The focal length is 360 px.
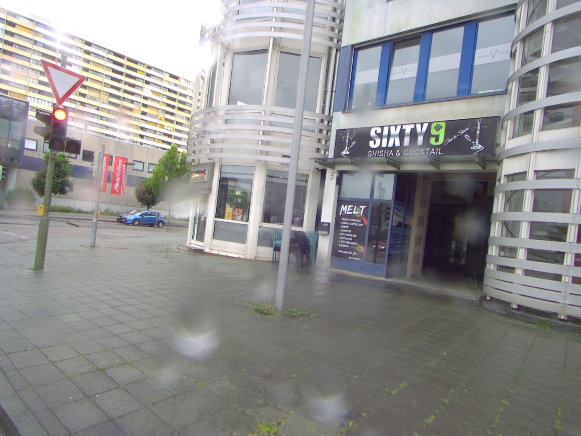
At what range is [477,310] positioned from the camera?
727cm

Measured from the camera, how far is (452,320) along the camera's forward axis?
20.4ft

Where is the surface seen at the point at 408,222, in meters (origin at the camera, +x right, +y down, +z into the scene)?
(3.82, 0.15, 11.79)

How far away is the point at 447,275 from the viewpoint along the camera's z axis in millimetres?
14660

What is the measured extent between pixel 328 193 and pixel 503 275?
5800 millimetres

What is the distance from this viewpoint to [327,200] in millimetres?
11845

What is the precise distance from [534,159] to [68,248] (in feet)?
40.5

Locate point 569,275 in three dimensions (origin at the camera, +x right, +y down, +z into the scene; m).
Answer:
(4.78, 0.95, 6.32)

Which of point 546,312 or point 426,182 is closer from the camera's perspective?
point 546,312

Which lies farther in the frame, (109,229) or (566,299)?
(109,229)

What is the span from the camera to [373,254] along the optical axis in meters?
10.8

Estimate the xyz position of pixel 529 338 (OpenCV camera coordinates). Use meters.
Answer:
(3.67, 1.79, 5.63)

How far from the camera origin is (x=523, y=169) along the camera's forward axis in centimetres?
710

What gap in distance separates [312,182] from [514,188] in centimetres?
649

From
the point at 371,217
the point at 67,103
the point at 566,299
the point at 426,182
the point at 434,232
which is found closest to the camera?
the point at 566,299

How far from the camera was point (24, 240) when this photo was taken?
11.7 m

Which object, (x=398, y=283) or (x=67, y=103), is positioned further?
(x=398, y=283)

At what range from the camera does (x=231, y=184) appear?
1847cm

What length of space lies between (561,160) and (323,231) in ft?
21.3

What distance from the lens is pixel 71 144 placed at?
22.6ft

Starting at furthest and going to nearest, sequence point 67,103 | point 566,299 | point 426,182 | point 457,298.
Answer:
point 426,182
point 457,298
point 67,103
point 566,299

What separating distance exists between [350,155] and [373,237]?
2.53 meters

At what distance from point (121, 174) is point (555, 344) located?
50.7 metres
